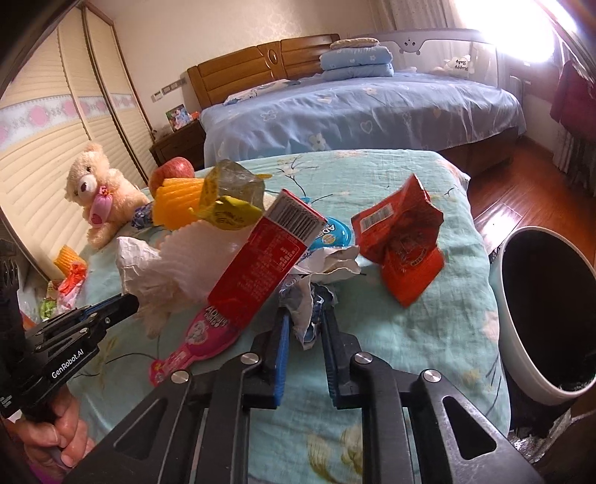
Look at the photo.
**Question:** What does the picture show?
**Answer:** Black gripper jaws reach toward a pile of wrappers, packaging and other items on a cloth-covered surface, with a teddy bear, a bin and a bed nearby.

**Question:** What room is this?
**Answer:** A bedroom

**Question:** What's the depth to the spot at (436, 143)?
**Answer:** ~60.7 cm

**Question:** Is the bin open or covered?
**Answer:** The bin is open at the top.

**Question:** the red carton at pixel (260, 268) or the red snack bag at pixel (403, 245) nearer to camera
**Answer:** the red carton

